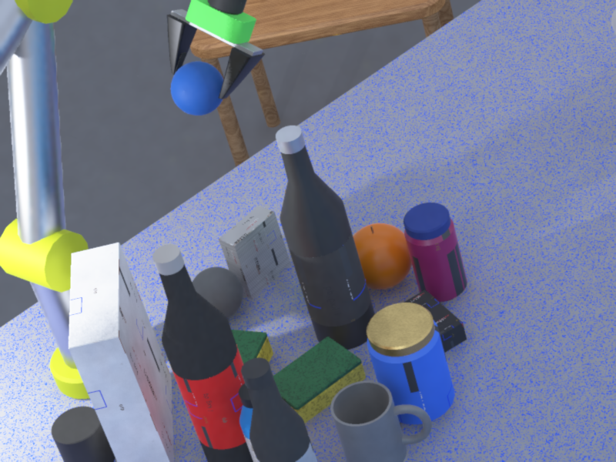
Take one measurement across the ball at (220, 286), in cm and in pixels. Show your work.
Real size ≈ 6.3 cm
Edge pixels: (202, 271), (240, 304)
Apparent size = √((240 - 202)² + (304 - 271)²) = 50 px
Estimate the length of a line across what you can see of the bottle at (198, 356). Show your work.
Real size ≈ 7.4 cm
Edge pixels: (171, 366), (235, 343)
Apparent size = √((235 - 171)² + (366 - 343)²) = 68 px
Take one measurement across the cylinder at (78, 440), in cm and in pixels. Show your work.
Real size ≈ 5.5 cm
Edge pixels: (58, 449), (103, 430)
Apparent size = √((103 - 58)² + (449 - 430)²) = 49 px
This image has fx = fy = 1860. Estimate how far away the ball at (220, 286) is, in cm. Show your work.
Depth = focal length × real size / apparent size = 1860 × 6.3 / 50 = 234.4 cm
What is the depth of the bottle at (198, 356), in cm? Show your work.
Depth = focal length × real size / apparent size = 1860 × 7.4 / 68 = 202.4 cm
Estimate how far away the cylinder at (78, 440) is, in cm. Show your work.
Depth = focal length × real size / apparent size = 1860 × 5.5 / 49 = 208.8 cm
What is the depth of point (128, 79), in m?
3.95
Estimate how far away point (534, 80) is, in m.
2.56
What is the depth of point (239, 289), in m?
2.29
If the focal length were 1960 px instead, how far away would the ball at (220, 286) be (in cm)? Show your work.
Depth = focal length × real size / apparent size = 1960 × 6.3 / 50 = 247.0 cm
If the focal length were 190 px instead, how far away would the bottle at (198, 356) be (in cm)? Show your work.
Depth = focal length × real size / apparent size = 190 × 7.4 / 68 = 20.7 cm
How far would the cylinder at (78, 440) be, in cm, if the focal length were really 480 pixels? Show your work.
Depth = focal length × real size / apparent size = 480 × 5.5 / 49 = 53.9 cm
